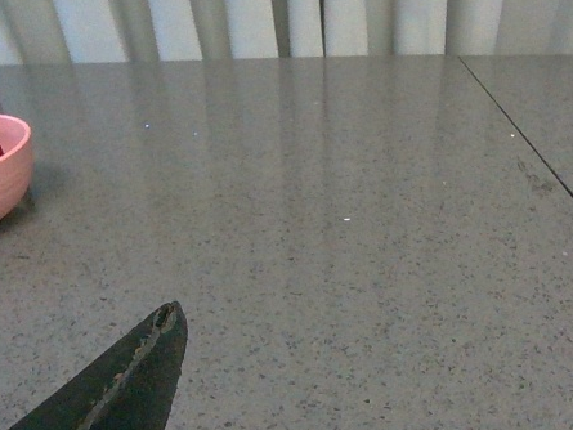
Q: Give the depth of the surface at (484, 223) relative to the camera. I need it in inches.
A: 13.5 in.
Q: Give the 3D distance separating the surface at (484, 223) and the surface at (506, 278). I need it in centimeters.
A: 5.9 cm.
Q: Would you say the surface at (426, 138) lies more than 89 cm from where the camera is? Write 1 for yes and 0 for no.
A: 0
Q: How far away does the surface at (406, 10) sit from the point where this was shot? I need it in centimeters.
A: 68.6 cm.
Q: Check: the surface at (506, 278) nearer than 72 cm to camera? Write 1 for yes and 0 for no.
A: 1
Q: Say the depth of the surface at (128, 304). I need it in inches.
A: 11.7 in.
